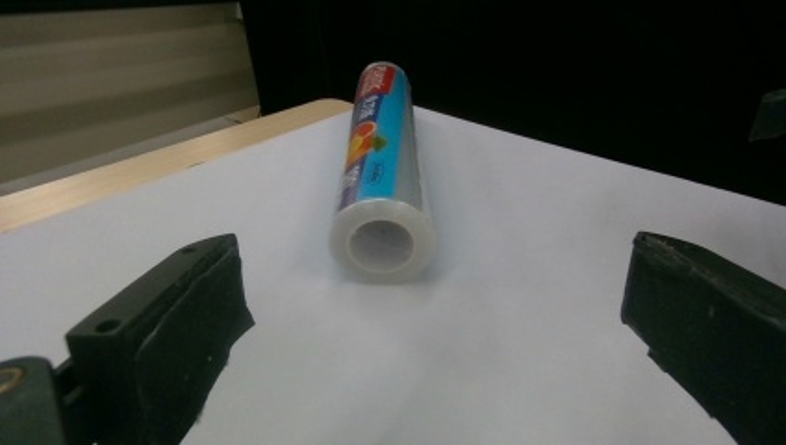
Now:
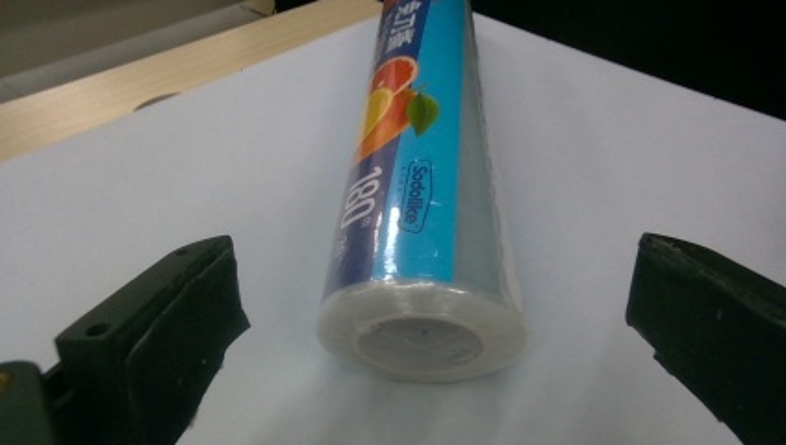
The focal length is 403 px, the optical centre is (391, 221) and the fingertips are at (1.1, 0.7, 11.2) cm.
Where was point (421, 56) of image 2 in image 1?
[378, 120]
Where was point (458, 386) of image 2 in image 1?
[408, 285]
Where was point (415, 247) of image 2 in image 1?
[375, 189]
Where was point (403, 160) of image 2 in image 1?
[369, 161]
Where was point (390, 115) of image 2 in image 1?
[361, 146]
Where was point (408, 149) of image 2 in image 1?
[371, 157]
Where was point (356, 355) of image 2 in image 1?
[349, 258]
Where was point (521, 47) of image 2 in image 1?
[448, 125]
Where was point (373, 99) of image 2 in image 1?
[351, 143]
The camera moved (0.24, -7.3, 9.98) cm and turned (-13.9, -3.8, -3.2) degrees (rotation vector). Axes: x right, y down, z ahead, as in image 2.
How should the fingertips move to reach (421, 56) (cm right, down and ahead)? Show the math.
In image 1: (378, 120)
Lens distortion: small
Without the rotation = (378, 120) rotated by (13.9, 3.8, 3.2) degrees = (414, 7)
Parallax in y = 7 - 56 = -49 px
Pixels from centre = 7 - 221 = -214 px
Depth = (focal length * move down - pixels from centre * move ahead) / parallax = (403 * (-7.3) - (-214) * 9.98) / (-49) = (-2941.9 - (-2135.72)) / (-49) = -806.18 / (-49) = 16.5 cm
Right of the camera = (x - centre x) * depth / focal length = (421 - 391) * 16.5 / 403 = 1.2 cm
Down from the camera = (y - centre y) * depth / focal length = (56 - 221) * 16.5 / 403 = -6.8 cm
Offset = (right, down, depth) - fingertips = (1.2, -6.8, 16.5) - (1.1, 0.7, 11.2) = (0.1, -7.5, 5.3) cm
Between the fingers? no
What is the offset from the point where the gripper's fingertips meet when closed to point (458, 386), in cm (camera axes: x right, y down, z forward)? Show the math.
In image 1: (408, 285)
Lens distortion: small
Without the rotation = (408, 285) rotated by (13.9, 3.8, 3.2) degrees = (434, 188)
Parallax in y = 188 - 386 = -198 px
Pixels from centre = 188 - 221 = -33 px
Depth = (focal length * move down - pixels from centre * move ahead) / parallax = (403 * (-7.3) - (-33) * 9.98) / (-198) = (-2941.9 - (-329.34)) / (-198) = -2612.56 / (-198) = 13.2 cm
Right of the camera = (x - centre x) * depth / focal length = (458 - 391) * 13.2 / 403 = 2.2 cm
Down from the camera = (y - centre y) * depth / focal length = (386 - 221) * 13.2 / 403 = 5.4 cm
Offset = (right, down, depth) - fingertips = (2.2, 5.4, 13.2) - (1.1, 0.7, 11.2) = (1.1, 4.7, 2.0) cm
Between the fingers? no
